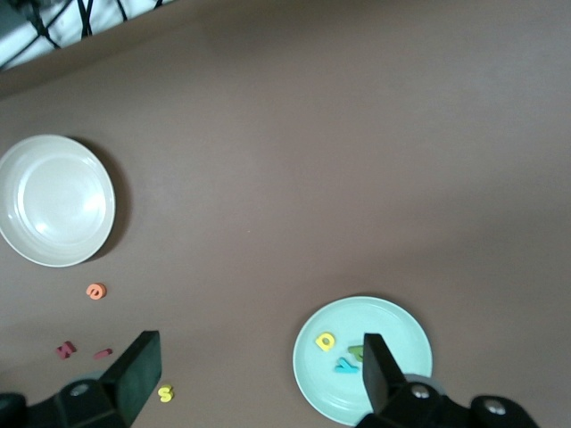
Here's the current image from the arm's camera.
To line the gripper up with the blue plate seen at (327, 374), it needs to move 7.5 centimetres to the right.
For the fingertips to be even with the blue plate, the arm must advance 33.2 centimetres.
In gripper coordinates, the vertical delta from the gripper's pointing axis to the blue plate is 22.2 centimetres down.
